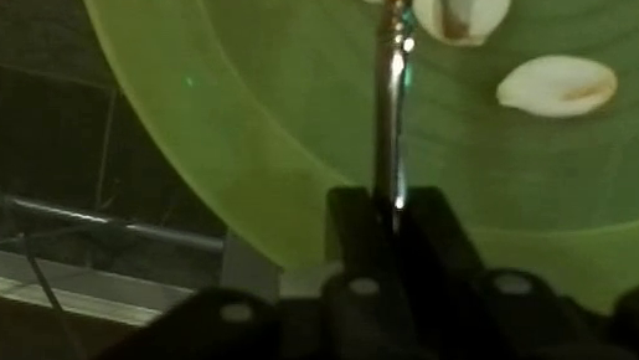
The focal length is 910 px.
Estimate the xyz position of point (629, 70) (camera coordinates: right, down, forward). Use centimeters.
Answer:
(6.3, -2.3, 19.4)

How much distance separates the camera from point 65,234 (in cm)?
102.9

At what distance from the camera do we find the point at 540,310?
0.13 metres

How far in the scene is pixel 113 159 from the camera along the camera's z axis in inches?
39.64

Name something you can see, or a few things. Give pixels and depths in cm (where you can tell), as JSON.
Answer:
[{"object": "green plate", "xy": [222, 51], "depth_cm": 20.2}, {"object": "spoon", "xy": [392, 65]}]

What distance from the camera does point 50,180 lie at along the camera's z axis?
3.338 feet

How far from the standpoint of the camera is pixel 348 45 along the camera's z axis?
7.82 inches

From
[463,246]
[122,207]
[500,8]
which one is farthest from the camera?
[122,207]

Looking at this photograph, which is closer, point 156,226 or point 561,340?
point 561,340

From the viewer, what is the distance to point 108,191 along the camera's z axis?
39.88 inches

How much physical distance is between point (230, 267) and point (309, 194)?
44mm

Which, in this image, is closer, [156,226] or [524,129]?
[524,129]

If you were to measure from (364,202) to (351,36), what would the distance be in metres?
0.05

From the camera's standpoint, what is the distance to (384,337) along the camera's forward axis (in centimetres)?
11.4

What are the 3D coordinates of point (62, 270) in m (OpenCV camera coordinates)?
(-0.291, 0.102, 1.012)

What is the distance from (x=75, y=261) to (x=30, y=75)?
0.725 feet

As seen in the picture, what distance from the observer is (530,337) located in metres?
0.12

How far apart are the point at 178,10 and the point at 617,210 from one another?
10.4 cm
